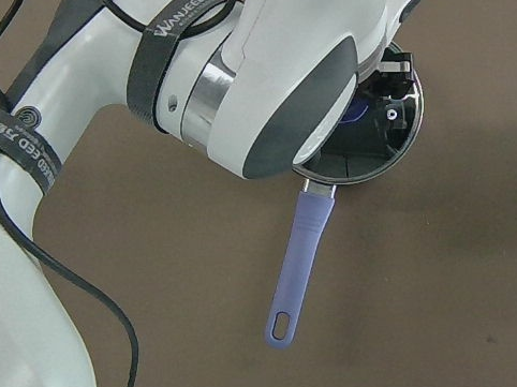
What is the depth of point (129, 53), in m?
0.434
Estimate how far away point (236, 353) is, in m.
0.835
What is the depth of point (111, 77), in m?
0.450
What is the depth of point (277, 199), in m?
0.850
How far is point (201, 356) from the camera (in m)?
0.838
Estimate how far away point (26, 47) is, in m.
0.873
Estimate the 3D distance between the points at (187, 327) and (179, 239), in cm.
10.0
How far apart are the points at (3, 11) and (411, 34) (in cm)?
48.7
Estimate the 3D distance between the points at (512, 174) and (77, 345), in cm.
57.5
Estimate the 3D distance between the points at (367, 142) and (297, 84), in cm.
41.5
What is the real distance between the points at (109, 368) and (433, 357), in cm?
36.8
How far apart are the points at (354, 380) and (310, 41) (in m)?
0.521
